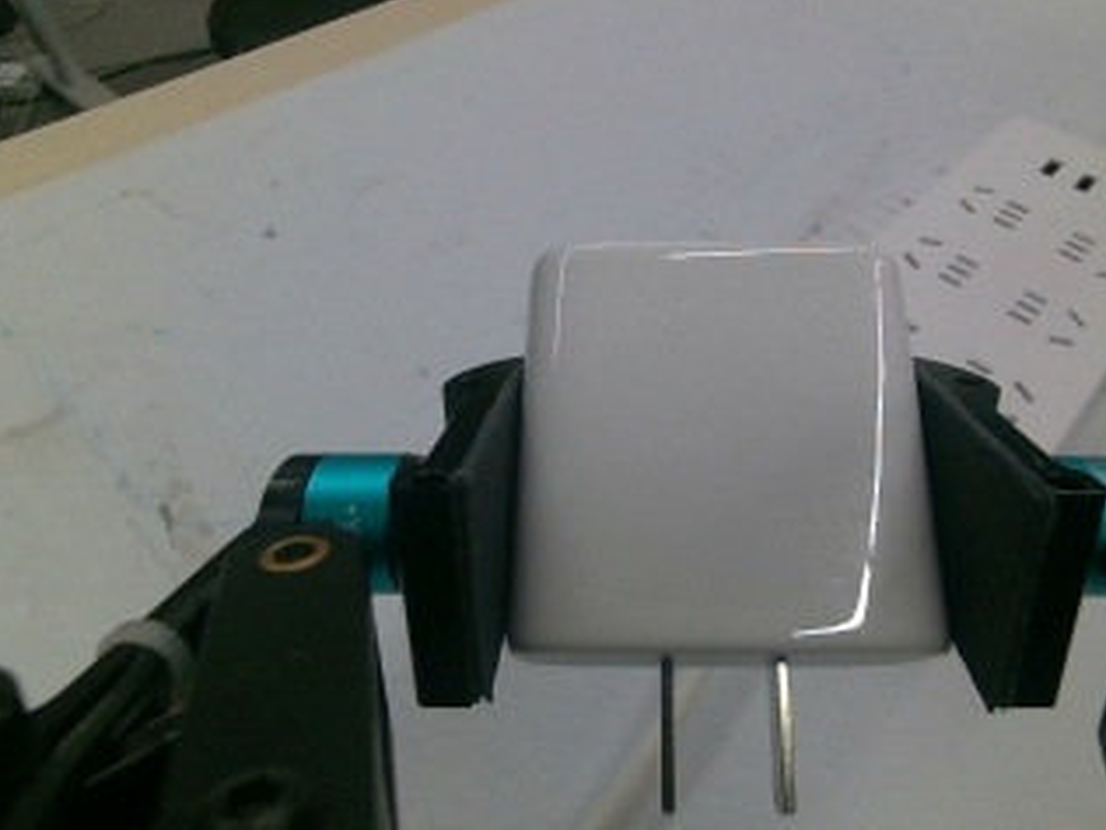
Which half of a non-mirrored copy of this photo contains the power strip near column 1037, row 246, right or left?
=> right
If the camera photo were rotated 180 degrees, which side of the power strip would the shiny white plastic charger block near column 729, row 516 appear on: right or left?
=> right
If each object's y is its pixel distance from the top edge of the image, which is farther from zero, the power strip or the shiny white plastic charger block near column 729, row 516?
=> the shiny white plastic charger block
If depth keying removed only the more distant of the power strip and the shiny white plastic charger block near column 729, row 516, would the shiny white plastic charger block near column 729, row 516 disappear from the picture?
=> no
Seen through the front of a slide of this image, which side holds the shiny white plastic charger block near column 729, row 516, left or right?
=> right
